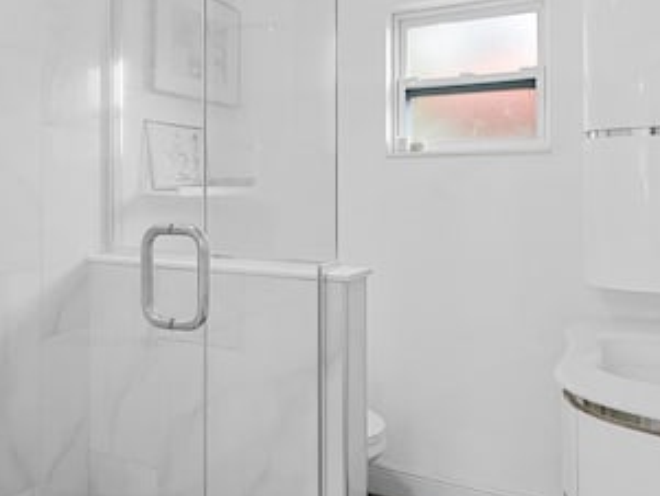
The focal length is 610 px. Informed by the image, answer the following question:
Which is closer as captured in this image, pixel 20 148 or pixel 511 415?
pixel 20 148

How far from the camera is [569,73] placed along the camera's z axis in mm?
2259

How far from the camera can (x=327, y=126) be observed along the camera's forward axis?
5.66ft

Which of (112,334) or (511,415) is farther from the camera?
(511,415)

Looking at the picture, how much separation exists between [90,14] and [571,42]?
1747 mm

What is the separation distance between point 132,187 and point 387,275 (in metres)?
1.52

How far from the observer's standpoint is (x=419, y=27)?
102 inches

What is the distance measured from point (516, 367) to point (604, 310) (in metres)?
0.39

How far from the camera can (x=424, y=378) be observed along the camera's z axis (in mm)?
2590

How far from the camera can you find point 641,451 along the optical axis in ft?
4.76

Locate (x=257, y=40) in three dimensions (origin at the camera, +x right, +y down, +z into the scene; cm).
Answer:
(-16, -48, 135)

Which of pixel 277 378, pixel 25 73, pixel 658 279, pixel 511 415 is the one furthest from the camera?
pixel 511 415

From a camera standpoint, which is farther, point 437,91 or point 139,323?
point 437,91

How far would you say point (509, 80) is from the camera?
2.44 m

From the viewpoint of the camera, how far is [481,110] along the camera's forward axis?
8.28 feet

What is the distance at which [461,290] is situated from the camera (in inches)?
97.9

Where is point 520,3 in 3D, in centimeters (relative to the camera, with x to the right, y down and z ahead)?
(77, -99, 237)

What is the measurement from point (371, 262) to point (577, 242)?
0.84 m

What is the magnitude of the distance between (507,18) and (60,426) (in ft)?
7.06

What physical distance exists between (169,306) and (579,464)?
111 cm

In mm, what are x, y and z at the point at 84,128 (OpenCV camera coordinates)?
(-516, -256, 1271)

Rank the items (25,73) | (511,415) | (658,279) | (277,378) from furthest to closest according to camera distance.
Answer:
1. (511,415)
2. (658,279)
3. (277,378)
4. (25,73)

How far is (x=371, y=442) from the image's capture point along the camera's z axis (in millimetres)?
2207
